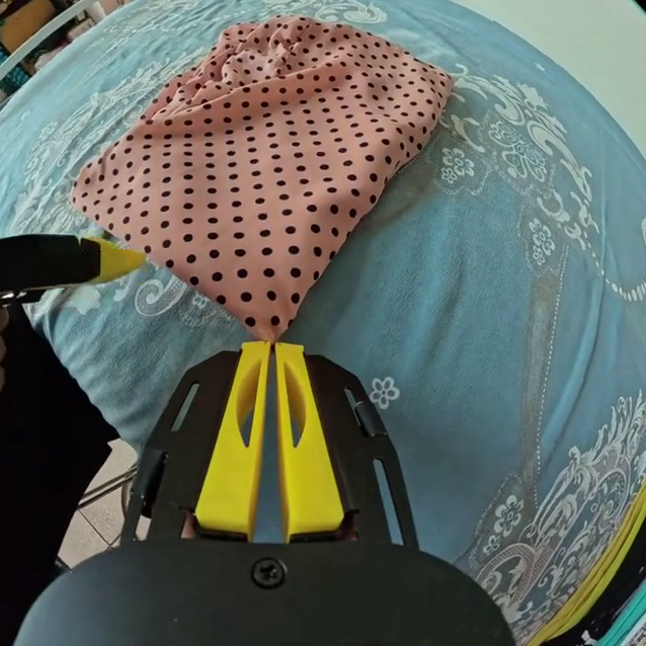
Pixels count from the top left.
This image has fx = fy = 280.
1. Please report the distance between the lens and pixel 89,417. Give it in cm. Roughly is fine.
30 centimeters.
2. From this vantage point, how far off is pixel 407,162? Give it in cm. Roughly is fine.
30 centimeters.
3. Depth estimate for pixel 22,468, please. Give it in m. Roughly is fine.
0.17 meters.
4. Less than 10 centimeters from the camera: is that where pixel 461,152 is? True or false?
False.
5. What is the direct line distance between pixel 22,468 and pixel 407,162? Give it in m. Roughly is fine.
0.56 meters.
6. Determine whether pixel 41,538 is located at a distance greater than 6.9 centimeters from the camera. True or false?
True.
